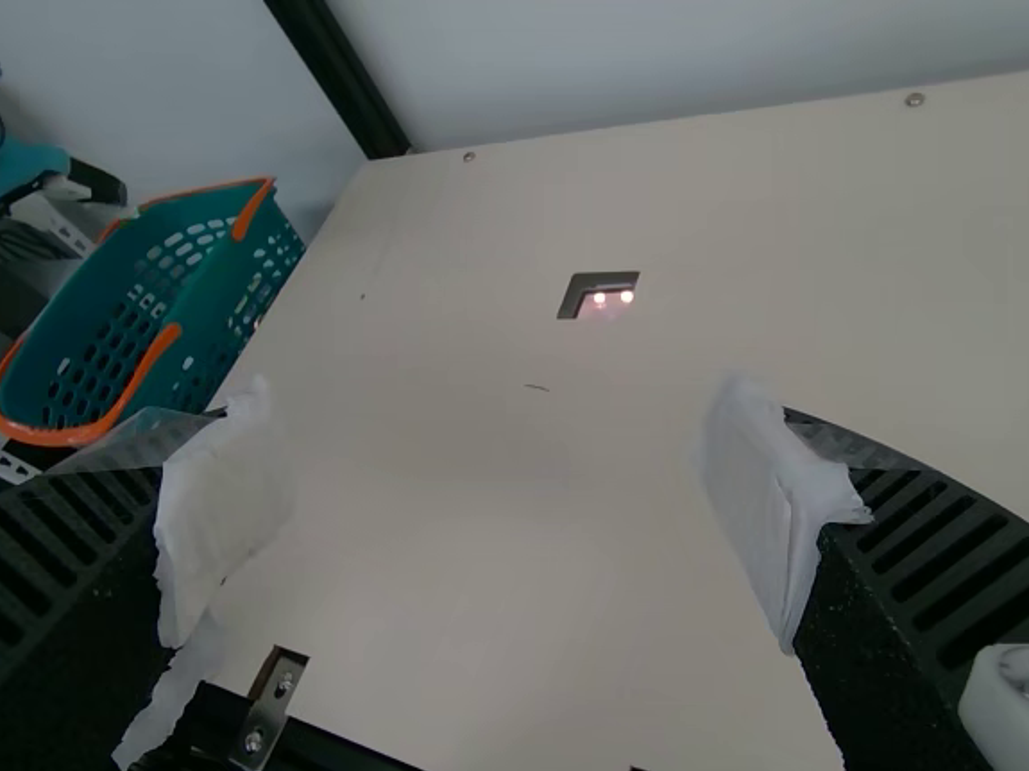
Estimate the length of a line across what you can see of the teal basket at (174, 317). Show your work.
Real size ≈ 37.4 cm
Edge pixels: (54, 446), (268, 180)
Size in pixels = √((268 - 54)² + (446 - 180)²) = 341 px
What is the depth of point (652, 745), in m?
0.38
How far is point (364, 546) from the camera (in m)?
0.53
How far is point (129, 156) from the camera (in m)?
1.03
